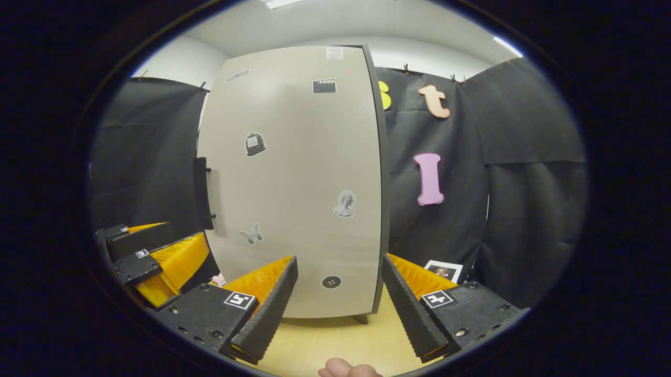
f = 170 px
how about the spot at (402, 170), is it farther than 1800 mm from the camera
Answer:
Nope.
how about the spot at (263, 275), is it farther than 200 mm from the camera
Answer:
Nope.
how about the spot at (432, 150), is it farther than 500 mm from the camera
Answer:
Yep.
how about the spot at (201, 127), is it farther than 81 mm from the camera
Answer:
Yep.
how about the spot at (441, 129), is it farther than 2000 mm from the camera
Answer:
Nope.
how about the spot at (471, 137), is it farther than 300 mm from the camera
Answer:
Yep.
